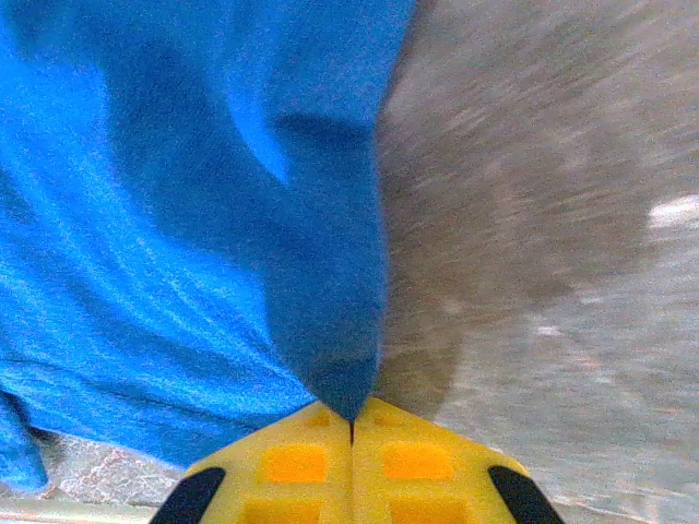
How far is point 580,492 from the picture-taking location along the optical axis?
93 mm

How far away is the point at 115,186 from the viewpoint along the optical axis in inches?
3.57

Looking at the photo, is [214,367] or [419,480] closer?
[419,480]

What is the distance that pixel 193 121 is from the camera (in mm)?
82

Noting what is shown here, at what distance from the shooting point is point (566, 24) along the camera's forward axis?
60 mm

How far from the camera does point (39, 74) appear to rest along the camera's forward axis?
3.44 inches

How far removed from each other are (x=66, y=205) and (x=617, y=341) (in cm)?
12.3

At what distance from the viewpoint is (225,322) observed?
0.096 m

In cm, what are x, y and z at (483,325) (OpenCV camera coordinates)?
(2.5, 1.3, 8.4)

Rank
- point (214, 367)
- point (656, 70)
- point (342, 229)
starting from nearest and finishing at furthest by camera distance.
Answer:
point (656, 70) → point (342, 229) → point (214, 367)

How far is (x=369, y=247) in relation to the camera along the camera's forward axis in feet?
0.266

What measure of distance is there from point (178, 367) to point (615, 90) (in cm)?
10.8

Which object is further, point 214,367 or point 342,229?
point 214,367

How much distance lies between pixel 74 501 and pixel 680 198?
0.222 metres

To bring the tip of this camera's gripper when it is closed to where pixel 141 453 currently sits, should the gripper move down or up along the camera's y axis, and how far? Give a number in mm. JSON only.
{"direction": "down", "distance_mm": 30}

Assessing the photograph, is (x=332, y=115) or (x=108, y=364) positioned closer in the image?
(x=332, y=115)

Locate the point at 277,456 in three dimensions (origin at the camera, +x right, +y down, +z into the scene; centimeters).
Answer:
(-1.3, 3.3, 7.1)

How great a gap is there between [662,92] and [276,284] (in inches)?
2.79

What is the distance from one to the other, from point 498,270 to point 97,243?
0.092 m

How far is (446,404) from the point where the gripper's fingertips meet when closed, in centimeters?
2.0

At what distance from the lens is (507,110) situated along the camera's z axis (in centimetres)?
6.7

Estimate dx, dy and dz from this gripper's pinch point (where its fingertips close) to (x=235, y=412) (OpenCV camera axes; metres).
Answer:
(-0.031, 0.004, 0.016)

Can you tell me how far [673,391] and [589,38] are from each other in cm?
6.3

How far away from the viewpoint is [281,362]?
95 mm

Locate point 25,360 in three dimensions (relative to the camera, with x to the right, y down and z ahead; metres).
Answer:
(-0.101, 0.031, 0.129)

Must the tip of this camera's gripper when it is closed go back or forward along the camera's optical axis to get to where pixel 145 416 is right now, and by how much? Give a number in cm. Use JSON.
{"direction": "forward", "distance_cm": 2.9}

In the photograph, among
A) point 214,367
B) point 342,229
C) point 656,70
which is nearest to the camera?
point 656,70
